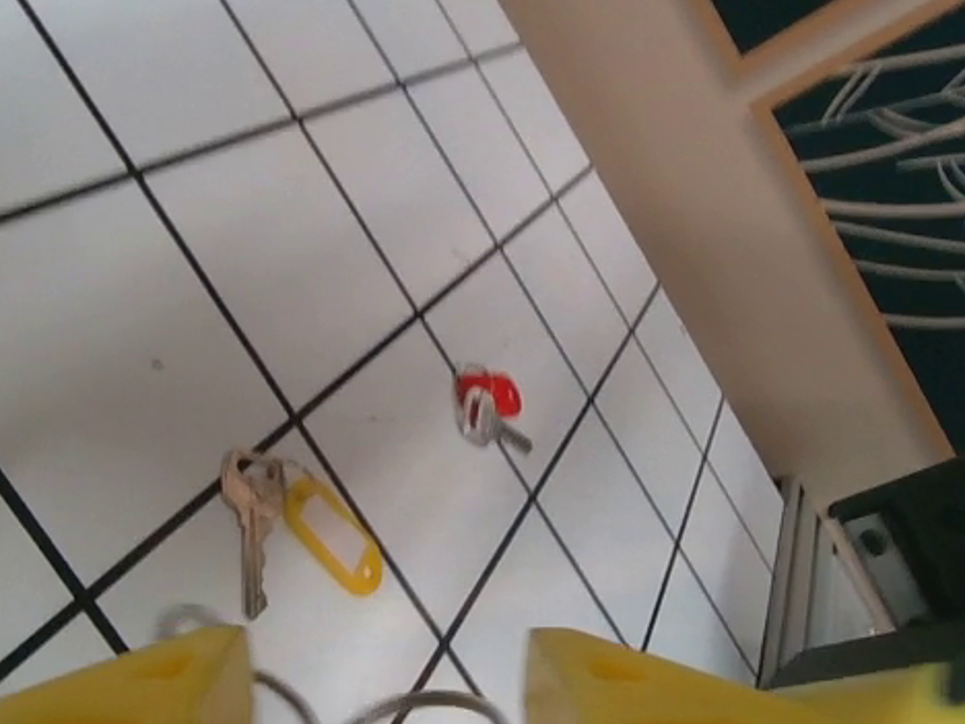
Q: right of the claw: the silver key seen at (250, 477)?
Options: Yes | No
A: No
Q: how much further forward from the gripper tips to the silver key seen at (250, 477)
Options: 15 cm | 31 cm | 4 cm | 7 cm
A: 15 cm
Q: How far must I push the gripper forward so the fingertips line up with the yellow plastic tag?
Options: 15 cm | 27 cm
A: 15 cm
